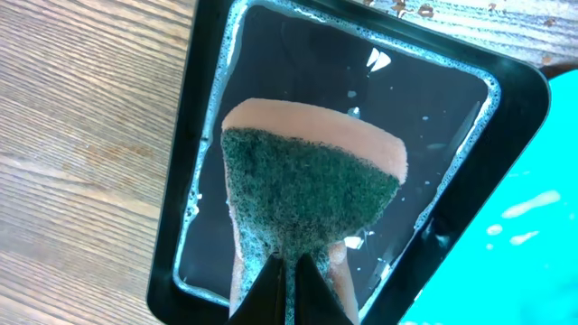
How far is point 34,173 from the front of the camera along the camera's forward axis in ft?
0.840

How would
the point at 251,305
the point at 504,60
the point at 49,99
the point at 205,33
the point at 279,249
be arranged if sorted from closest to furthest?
the point at 251,305 < the point at 279,249 < the point at 504,60 < the point at 205,33 < the point at 49,99

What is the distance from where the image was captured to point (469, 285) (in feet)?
0.772

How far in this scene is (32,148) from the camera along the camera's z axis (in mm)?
246

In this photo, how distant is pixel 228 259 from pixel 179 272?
1.95 inches

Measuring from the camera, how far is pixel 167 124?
8.69 inches

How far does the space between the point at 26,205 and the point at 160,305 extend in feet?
0.525

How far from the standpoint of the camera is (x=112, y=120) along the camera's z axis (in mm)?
226

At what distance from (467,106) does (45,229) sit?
0.373 metres

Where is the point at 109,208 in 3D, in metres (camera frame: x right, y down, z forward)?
(-0.161, 0.040, 0.259)

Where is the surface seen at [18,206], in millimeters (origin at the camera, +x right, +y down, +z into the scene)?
(-256, 41, 273)

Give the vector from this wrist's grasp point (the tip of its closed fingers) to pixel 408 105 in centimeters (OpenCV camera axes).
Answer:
(7.6, -7.0, 9.0)

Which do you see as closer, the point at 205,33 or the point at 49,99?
the point at 205,33

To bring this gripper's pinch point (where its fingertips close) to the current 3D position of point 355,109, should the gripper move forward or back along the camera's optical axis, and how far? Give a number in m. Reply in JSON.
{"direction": "forward", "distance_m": 0.095}

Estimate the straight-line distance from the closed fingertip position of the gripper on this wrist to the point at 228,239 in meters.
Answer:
0.162

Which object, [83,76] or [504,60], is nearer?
[504,60]

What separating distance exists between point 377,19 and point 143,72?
0.527ft

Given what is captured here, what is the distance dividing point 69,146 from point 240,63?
16.7 centimetres

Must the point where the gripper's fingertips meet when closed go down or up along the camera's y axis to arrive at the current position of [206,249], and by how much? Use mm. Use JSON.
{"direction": "down", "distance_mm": 41}

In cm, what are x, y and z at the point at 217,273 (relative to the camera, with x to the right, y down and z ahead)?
(-6.6, 9.9, 26.1)

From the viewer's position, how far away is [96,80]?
8.47 inches

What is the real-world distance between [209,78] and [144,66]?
0.181ft

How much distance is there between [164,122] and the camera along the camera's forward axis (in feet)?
0.723

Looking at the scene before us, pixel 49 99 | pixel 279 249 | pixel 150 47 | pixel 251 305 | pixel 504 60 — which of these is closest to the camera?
pixel 251 305

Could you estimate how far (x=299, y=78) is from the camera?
7.41 inches

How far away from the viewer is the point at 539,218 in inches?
8.09

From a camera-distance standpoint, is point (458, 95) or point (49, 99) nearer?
point (458, 95)
